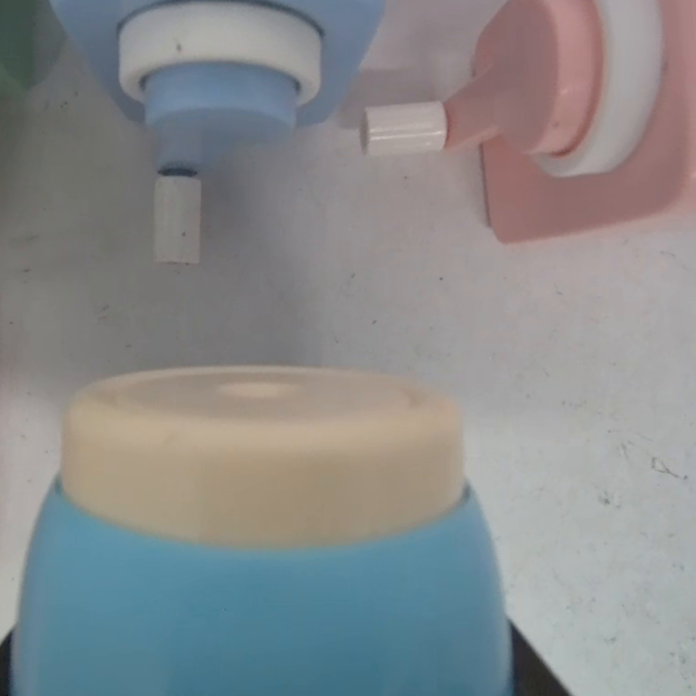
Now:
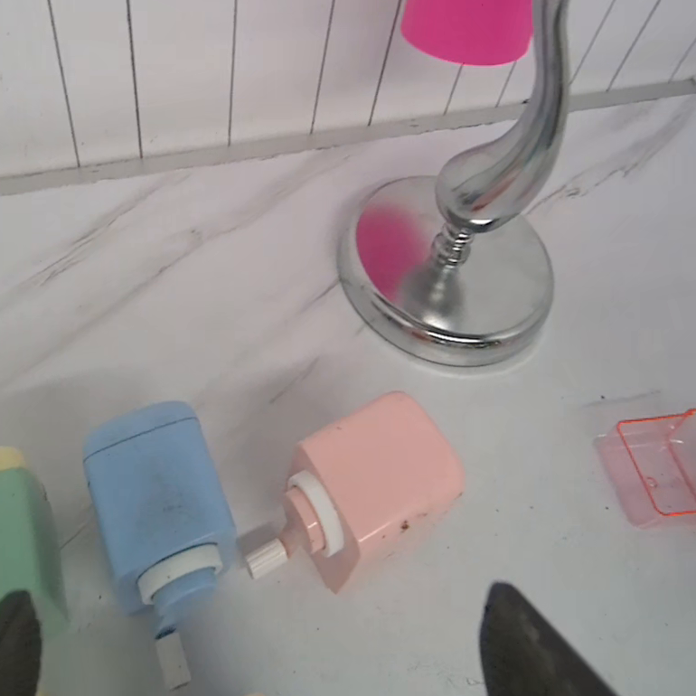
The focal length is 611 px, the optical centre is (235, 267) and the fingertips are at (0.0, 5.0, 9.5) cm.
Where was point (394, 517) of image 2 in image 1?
out of view
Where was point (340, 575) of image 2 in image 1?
[557, 220]
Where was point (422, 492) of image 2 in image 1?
out of view
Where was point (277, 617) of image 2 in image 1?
[375, 231]
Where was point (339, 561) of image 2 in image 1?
[584, 194]
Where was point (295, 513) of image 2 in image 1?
[538, 49]
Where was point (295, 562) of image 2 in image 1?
[450, 159]
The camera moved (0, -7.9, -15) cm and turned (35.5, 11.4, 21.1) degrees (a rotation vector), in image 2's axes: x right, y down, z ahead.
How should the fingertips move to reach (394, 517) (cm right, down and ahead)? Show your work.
In image 1: out of view, so can't triangulate
Estimated depth ≈ 25.1 cm
Right of the camera ≈ 6.5 cm
Down from the camera ≈ 9.6 cm
From the fingertips = (right, down, depth) − fingertips = (6.5, 9.6, 25.1) − (0.0, 5.0, 9.5) = (6.5, 4.6, 15.6) cm
Would the fingertips close on that exact spot? no
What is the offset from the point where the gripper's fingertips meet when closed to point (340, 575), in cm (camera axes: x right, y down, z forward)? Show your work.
In image 1: (557, 220)
Lens distortion: small
With the camera's turn undone = (557, 220) rotated by (-35.5, -11.4, -21.1) degrees = (470, 510)
Shift in x = 470 − 340 = 130 px
Pixels from centre = 470 − 235 = 235 px
Depth = (focal length × move right − pixels from centre × move ahead) ÷ shift = (611 × 0 − 235 × (-15)) ÷ 130 = (0 − (-3525)) ÷ 130 = 3525 ÷ 130 = 27.1 cm
Right of the camera ≈ 4.6 cm
Down from the camera ≈ 12.8 cm
From the fingertips = (right, down, depth) − fingertips = (4.6, 12.8, 27.1) − (0.0, 5.0, 9.5) = (4.6, 7.8, 17.6) cm
Would the fingertips close on that exact spot? no
